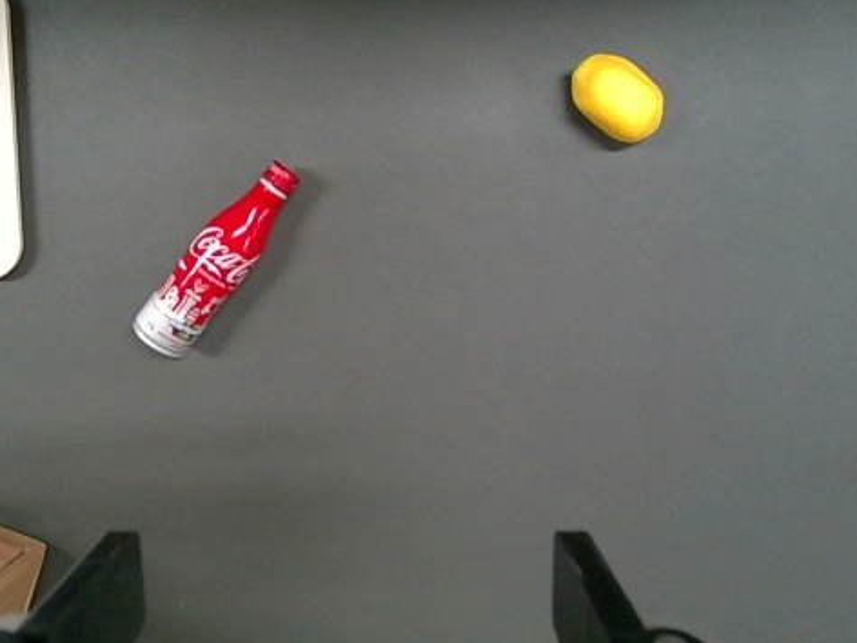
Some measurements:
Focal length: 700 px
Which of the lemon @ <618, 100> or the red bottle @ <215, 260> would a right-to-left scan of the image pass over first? the lemon
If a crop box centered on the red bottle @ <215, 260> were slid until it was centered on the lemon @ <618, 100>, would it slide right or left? right
